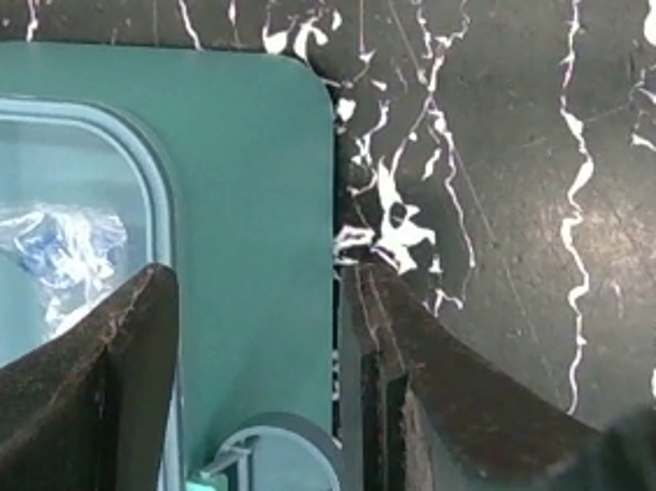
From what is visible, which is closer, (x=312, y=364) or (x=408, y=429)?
(x=408, y=429)

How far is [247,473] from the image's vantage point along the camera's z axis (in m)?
0.246

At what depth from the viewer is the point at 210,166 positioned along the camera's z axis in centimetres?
22.6

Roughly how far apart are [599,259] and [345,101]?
100mm

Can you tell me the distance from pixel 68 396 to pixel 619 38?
0.775 feet

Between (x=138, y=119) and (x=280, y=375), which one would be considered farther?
(x=280, y=375)

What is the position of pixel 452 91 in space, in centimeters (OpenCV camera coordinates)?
(4.1, -5.1, 30.3)

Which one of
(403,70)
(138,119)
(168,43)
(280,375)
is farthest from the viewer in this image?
(168,43)

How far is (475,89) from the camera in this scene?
0.300m

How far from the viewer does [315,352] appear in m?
0.317

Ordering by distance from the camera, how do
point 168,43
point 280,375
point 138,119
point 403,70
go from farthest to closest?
point 168,43 → point 403,70 → point 280,375 → point 138,119

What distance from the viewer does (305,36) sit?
0.315 m

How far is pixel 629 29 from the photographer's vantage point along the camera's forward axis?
27.7 cm

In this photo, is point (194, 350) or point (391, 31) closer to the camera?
point (194, 350)

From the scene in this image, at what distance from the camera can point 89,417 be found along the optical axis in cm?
8.7

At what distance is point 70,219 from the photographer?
0.901 ft

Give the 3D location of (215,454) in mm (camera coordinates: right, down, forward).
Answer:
(-29, 54, 240)

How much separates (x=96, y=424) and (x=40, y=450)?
0.015m

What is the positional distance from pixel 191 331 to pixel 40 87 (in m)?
0.073

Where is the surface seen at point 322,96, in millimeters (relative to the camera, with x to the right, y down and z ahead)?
(-2, -51, 310)

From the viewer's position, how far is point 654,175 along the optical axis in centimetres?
28.9

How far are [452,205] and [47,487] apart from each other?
25.4 centimetres

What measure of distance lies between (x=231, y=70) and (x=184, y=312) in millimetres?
97
